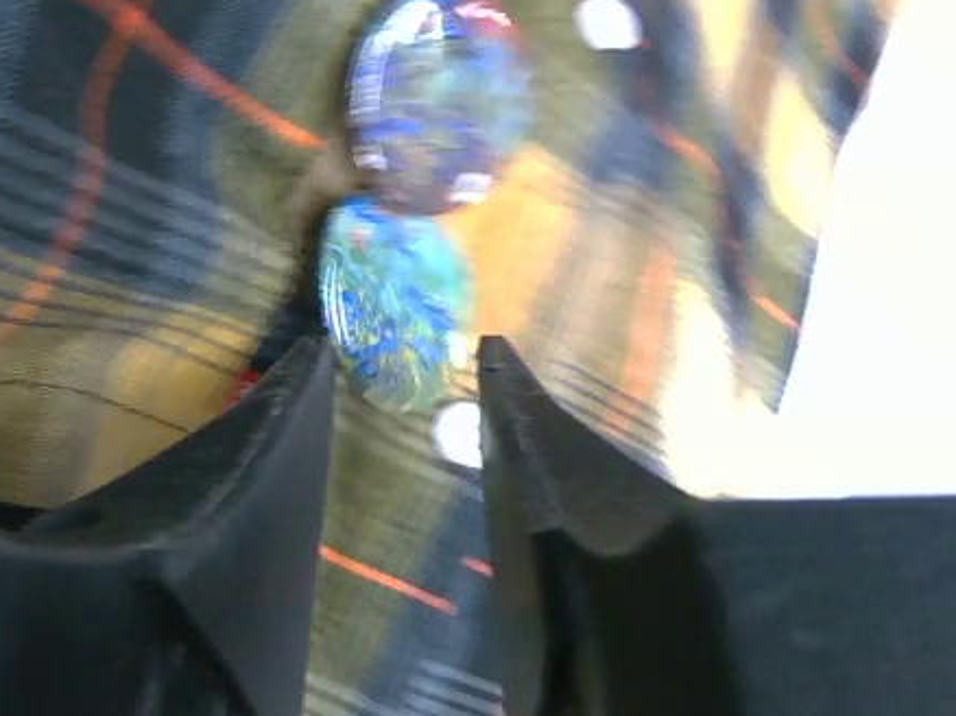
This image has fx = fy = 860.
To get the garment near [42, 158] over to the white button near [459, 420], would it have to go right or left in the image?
right
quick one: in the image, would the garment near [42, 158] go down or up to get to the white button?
down
